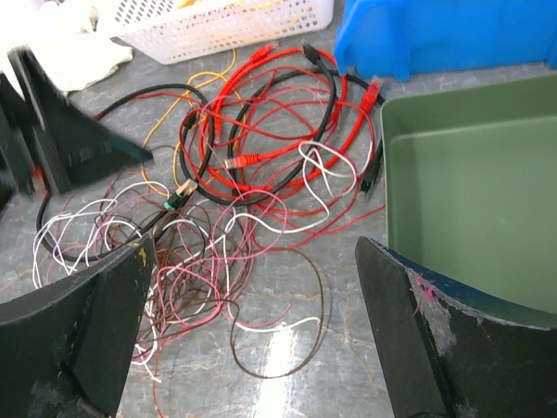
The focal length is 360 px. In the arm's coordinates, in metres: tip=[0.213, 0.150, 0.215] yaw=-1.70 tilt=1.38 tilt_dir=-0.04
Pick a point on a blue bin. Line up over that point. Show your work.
Blue bin: pixel (410, 23)
Going straight down, the gripper lands at: (348, 322)
Offset right in the picture ≈ 0.102 m
Offset up in the picture ≈ 0.242 m
Picture right, in the arm's axes = (cos(yaw), sin(yaw)) = (cos(-1.70), sin(-1.70)) = (-0.129, -0.992)
Picture up, in the arm's axes = (-sin(yaw), cos(yaw)) = (0.992, -0.129)
Move = offset right × picture right + offset up × picture up = 0.102 × (-0.129, -0.992) + 0.242 × (0.992, -0.129) = (0.227, -0.132) m
Target = tip + move = (0.213, 0.150) + (0.227, -0.132) = (0.440, 0.018) m
Distance to move = √(0.227² + (-0.132)²) = 0.263 m
Lined up before moving (within 0.02 m)? 0.263 ≥ 0.02, so no
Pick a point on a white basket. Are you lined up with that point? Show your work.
White basket: pixel (263, 6)
Going straight down, the gripper lands at: (348, 322)
Offset right in the picture ≈ -0.040 m
Offset up in the picture ≈ 0.345 m
Picture right, in the arm's axes = (cos(yaw), sin(yaw)) = (cos(-1.70), sin(-1.70)) = (-0.129, -0.992)
Picture up, in the arm's axes = (-sin(yaw), cos(yaw)) = (0.992, -0.129)
Move = offset right × picture right + offset up × picture up = -0.040 × (-0.129, -0.992) + 0.345 × (0.992, -0.129) = (0.347, -0.005) m
Target = tip + move = (0.213, 0.150) + (0.347, -0.005) = (0.560, 0.145) m
Distance to move = √(0.347² + (-0.005)²) = 0.347 m
Lined up (within 0.02 m)? 0.347 ≥ 0.02, so no
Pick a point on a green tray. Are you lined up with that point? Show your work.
Green tray: pixel (471, 153)
Going straight down, the gripper lands at: (348, 322)
Offset right in the picture ≈ 0.131 m
Offset up in the picture ≈ 0.140 m
Picture right, in the arm's axes = (cos(yaw), sin(yaw)) = (cos(-1.70), sin(-1.70)) = (-0.129, -0.992)
Picture up, in the arm's axes = (-sin(yaw), cos(yaw)) = (0.992, -0.129)
Move = offset right × picture right + offset up × picture up = 0.131 × (-0.129, -0.992) + 0.140 × (0.992, -0.129) = (0.122, -0.148) m
Target = tip + move = (0.213, 0.150) + (0.122, -0.148) = (0.335, 0.002) m
Distance to move = √(0.122² + (-0.148)²) = 0.192 m
Lined up (within 0.02 m)? 0.192 ≥ 0.02, so no
